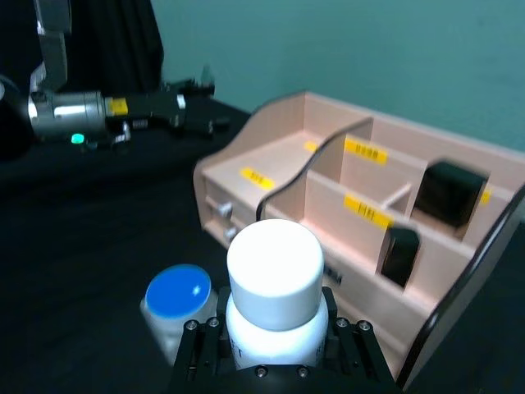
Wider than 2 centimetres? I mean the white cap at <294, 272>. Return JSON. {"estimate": true}
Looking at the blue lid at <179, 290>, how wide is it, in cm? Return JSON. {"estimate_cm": 5.3}
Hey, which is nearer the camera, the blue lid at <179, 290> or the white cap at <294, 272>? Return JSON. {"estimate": "white cap"}
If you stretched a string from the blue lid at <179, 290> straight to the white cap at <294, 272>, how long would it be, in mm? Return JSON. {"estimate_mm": 184}
